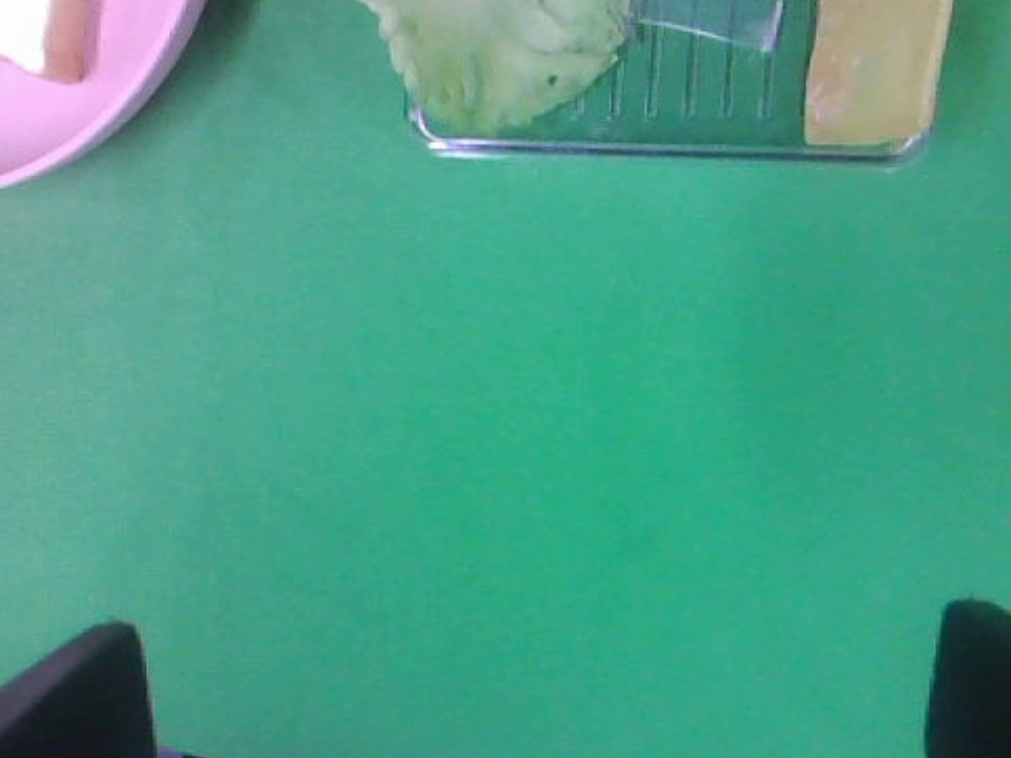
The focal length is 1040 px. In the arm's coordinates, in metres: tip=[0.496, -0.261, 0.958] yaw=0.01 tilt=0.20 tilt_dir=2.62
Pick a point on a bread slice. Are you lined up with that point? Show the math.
Bread slice: pixel (17, 5)
Spot straight below the gripper: (627, 341)
Gap right in the image ≈ -0.187 m
Gap up in the image ≈ 0.096 m
Image right, in the arm's axes = (cos(yaw), sin(yaw)) = (cos(0.01), sin(0.01)) = (1.000, 0.010)
Image up, in the arm's axes = (-sin(yaw), cos(yaw)) = (-0.010, 1.000)
Move = gap right · image right + gap up · image up = -0.187 · (1.000, 0.010) + 0.096 · (-0.010, 1.000) = (-0.188, 0.094) m
New position = tip + move = (0.496, -0.261) + (-0.188, 0.094) = (0.308, -0.167) m
Distance to move = √((-0.188)² + 0.094²) = 0.210 m
Lined up (within 0.02 m)? 0.210 ≥ 0.02, so no
